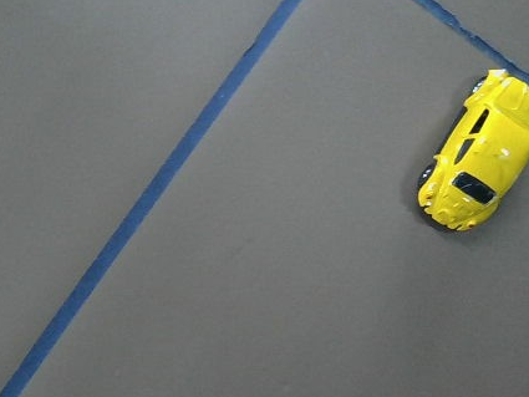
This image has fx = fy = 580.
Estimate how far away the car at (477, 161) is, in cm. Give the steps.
True span: about 10.0 cm
Endpoints: (439, 225), (525, 84)
Span in pixels = sqrt((525 - 439)^2 + (225 - 84)^2) = 165 px
Depth = focal length * true span / span in pixels = 580 * 10.0 / 165 = 35.2 cm
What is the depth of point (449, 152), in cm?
34.8
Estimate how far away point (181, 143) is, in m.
0.35
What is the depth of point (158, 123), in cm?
34.6
